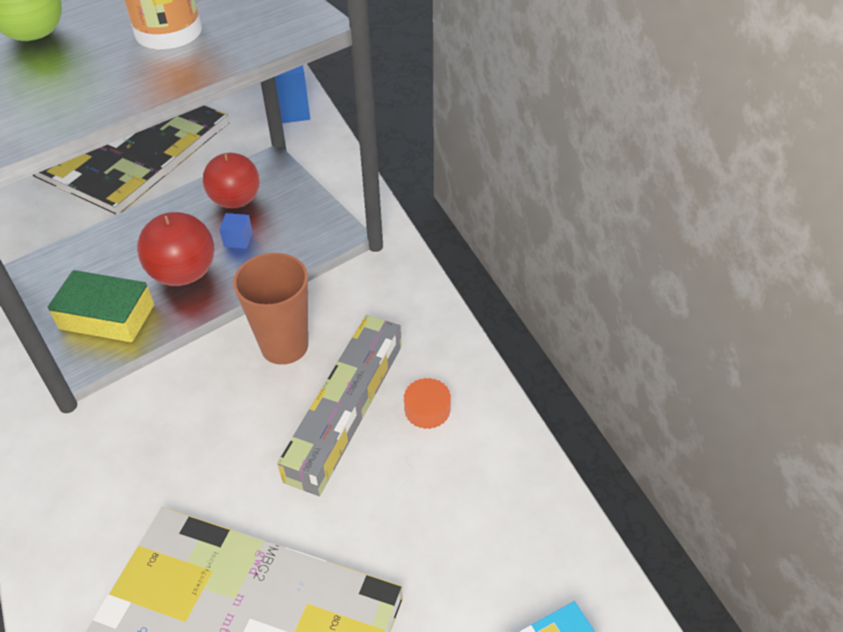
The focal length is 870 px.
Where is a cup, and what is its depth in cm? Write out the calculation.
Location: (278, 319)
Endpoints: (270, 253), (270, 362)
Span in the image = 362 - 253 = 109 px
Actual span ≈ 11.7 cm
Distance = focal length × actual span / span in the image = 870 × 11.7 / 109 = 93.4 cm
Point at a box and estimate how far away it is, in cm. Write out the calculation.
Location: (340, 406)
Endpoints: (294, 487), (385, 320)
Span in the image = √((385 - 294)² + (487 - 320)²) = 190 px
Actual span ≈ 20.1 cm
Distance = focal length × actual span / span in the image = 870 × 20.1 / 190 = 92.0 cm
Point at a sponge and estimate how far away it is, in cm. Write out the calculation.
Location: (101, 305)
Endpoints: (53, 296), (149, 314)
Span in the image = √((149 - 53)² + (314 - 296)²) = 98 px
Actual span ≈ 9.9 cm
Distance = focal length × actual span / span in the image = 870 × 9.9 / 98 = 87.9 cm
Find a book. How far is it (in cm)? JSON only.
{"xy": [134, 160], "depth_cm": 114.2}
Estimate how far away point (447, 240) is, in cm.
194.3
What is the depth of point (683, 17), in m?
1.011
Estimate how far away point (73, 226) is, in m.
1.081
